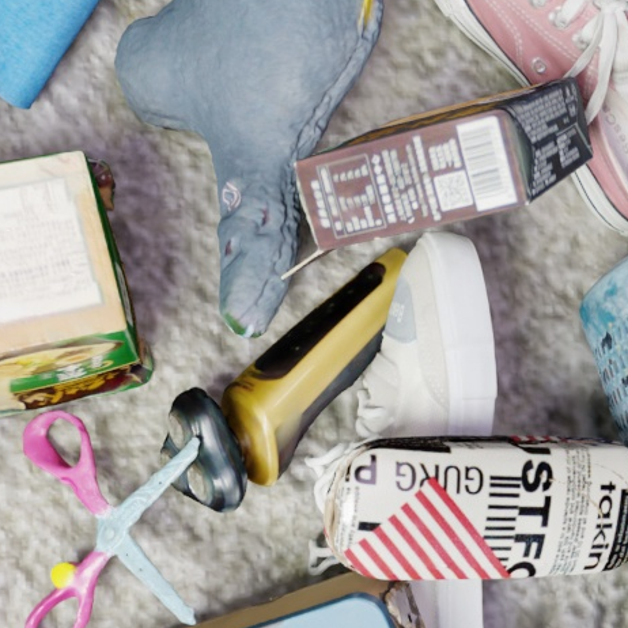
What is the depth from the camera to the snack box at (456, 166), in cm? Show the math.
Edges: (303, 211), (586, 123)
Real size parallel to the image plane ≈ 13.8 cm
Size in pixels = √((586 − 303)² + (211 − 123)²) = 296 px
Focal length ≈ 1250 px
Distance = focal length × real size / size in pixels = 1250 × 13.8 / 296 = 58.3 cm
